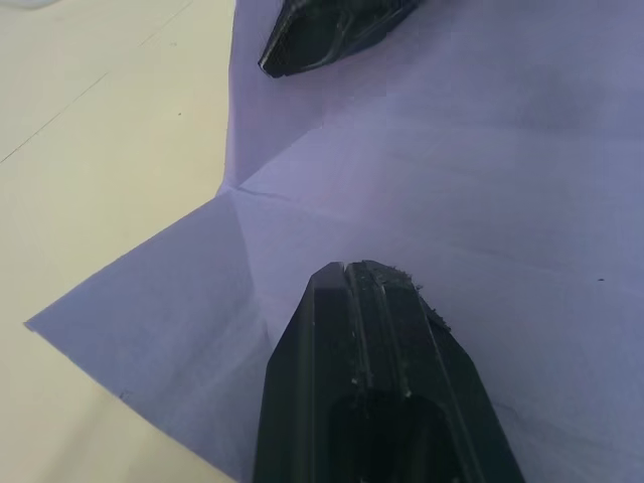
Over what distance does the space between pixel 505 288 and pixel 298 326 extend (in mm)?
52

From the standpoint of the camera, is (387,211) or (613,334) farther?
(387,211)

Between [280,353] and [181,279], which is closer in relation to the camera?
[280,353]

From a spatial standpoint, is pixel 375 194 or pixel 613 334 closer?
pixel 613 334

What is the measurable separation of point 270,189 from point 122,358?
61 millimetres

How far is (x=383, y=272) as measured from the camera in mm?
77

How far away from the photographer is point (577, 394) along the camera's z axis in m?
0.074

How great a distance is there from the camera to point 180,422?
0.077 metres

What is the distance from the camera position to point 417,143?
4.51 inches

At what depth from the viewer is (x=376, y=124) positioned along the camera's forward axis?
121 millimetres

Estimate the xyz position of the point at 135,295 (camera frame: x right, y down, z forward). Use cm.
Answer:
(-4.4, 1.3, 9.4)

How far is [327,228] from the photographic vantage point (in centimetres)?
11.1

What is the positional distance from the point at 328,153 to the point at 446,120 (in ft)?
0.118

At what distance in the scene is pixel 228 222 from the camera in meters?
0.116

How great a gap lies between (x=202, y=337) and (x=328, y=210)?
0.049 meters

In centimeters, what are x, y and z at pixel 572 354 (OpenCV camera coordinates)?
(5.0, 2.3, 7.8)

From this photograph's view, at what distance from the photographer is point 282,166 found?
0.405ft

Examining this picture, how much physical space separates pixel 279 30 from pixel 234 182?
4.6cm

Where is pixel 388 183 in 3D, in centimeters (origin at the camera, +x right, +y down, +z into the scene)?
(1.9, -1.6, 11.1)

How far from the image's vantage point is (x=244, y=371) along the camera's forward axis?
0.277ft

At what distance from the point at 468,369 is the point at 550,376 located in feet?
0.091
